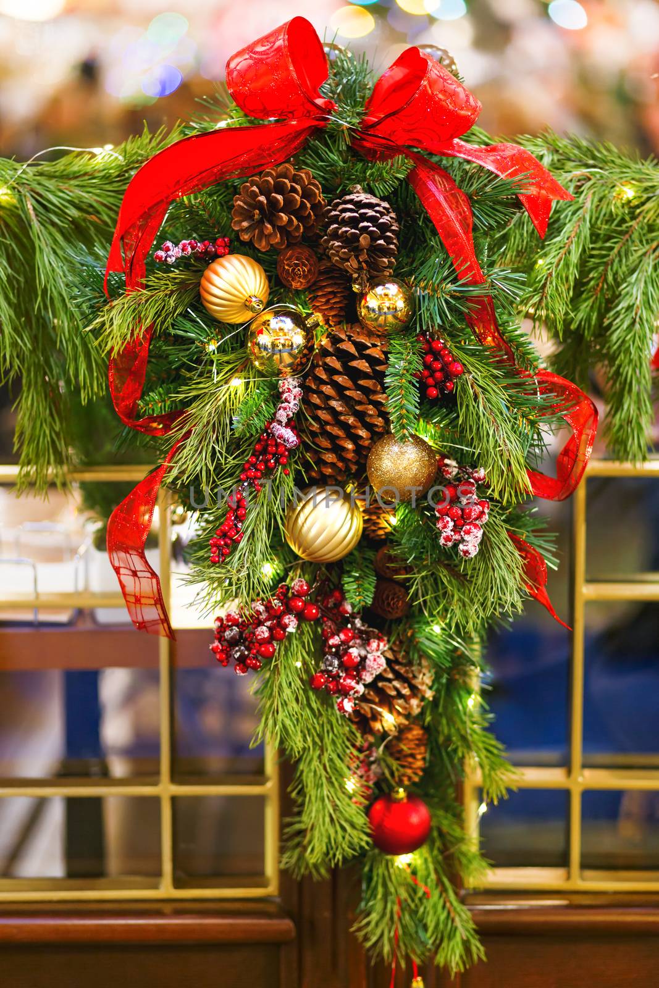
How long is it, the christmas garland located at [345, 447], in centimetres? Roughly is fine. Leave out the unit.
81
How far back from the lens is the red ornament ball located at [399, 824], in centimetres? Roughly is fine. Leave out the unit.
77
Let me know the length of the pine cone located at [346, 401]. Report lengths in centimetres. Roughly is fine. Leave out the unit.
13
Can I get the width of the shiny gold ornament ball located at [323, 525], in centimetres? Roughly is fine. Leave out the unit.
7
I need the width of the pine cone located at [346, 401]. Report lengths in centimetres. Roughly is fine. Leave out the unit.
7
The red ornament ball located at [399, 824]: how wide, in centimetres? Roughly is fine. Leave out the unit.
6
